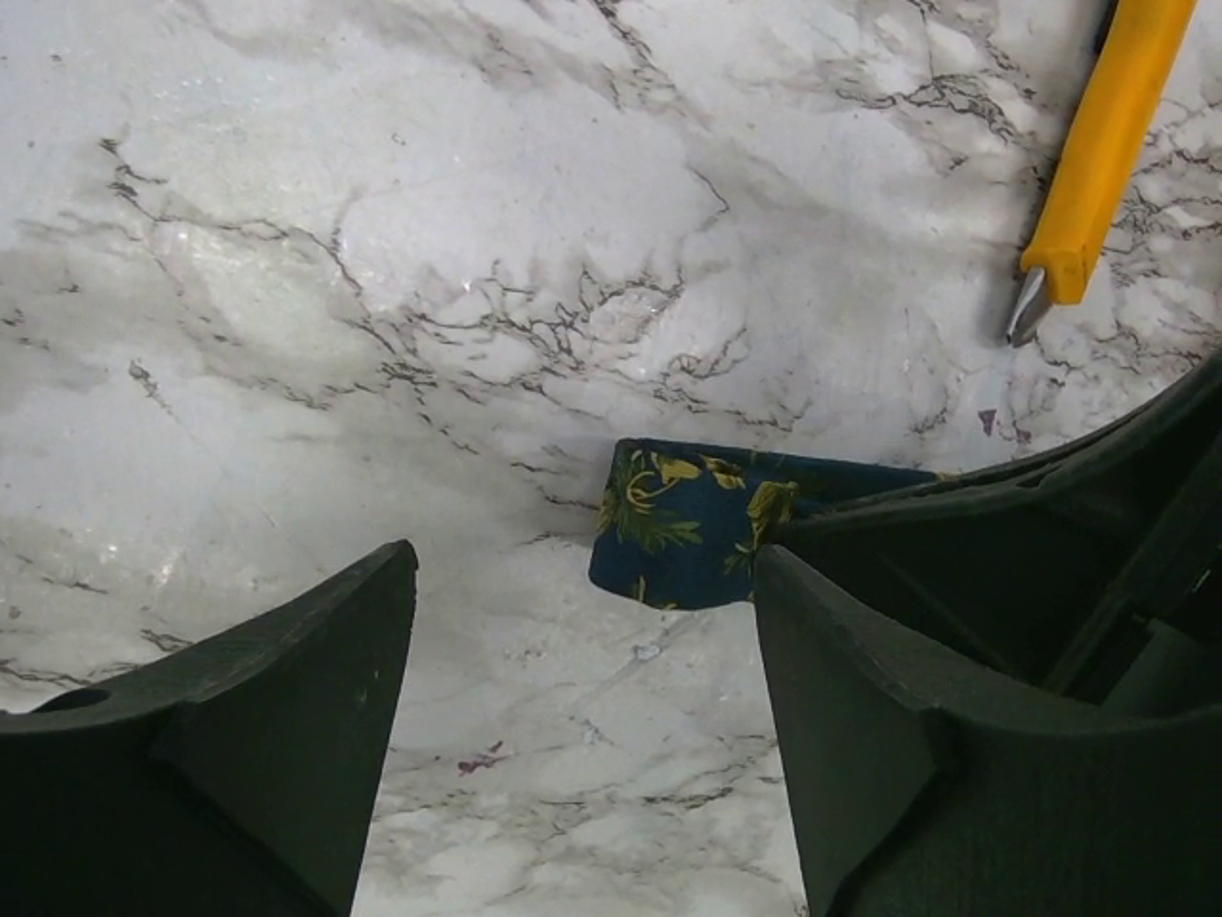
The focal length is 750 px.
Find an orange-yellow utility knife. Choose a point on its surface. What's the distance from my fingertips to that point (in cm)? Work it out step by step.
Where the fingertips would meet: pixel (583, 562), depth ≈ 14.9 cm
Orange-yellow utility knife: pixel (1148, 29), depth ≈ 23.0 cm
Forward = object depth − fingertip depth = 23.0 − 14.9 = 8.1 cm
Right of the fingertips ≈ 17.2 cm
Down from the fingertips ≈ -15.5 cm
Distance = √(forward² + right² + down²) = √(8.1² + 17.2² + (-15.5)²) = 24.5 cm
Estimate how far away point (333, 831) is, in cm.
10.6
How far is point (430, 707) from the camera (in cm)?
21.2
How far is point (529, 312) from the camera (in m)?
0.207
